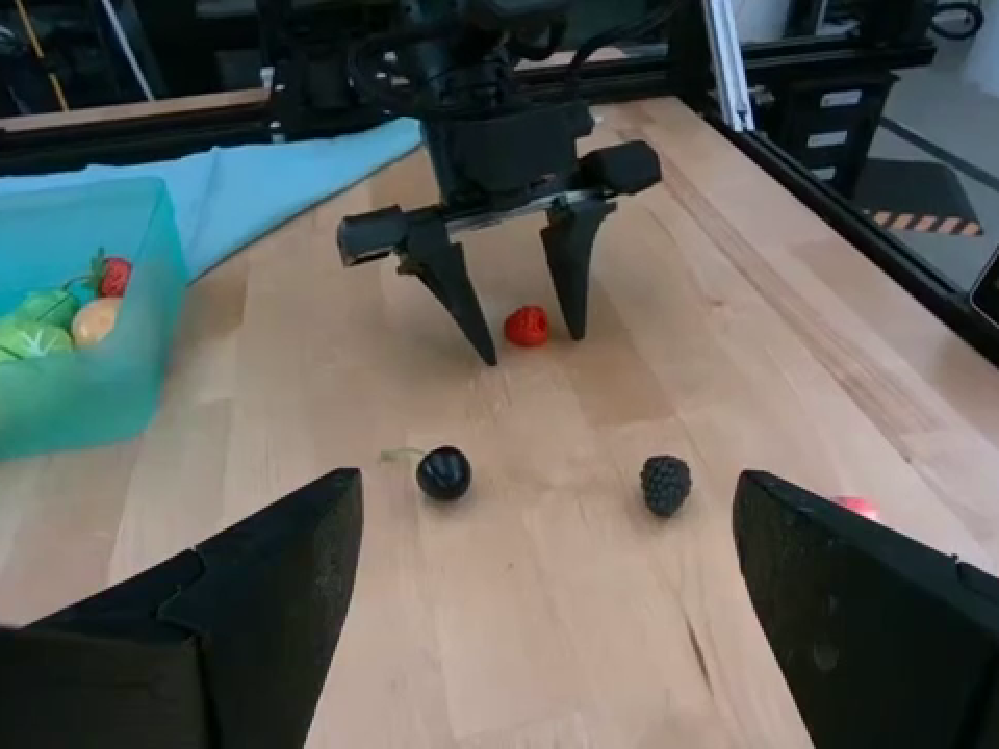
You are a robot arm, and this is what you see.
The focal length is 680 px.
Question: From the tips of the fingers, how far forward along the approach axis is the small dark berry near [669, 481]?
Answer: around 6.5 inches

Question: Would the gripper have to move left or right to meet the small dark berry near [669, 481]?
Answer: right

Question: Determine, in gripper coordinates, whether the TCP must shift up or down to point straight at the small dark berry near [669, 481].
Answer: down

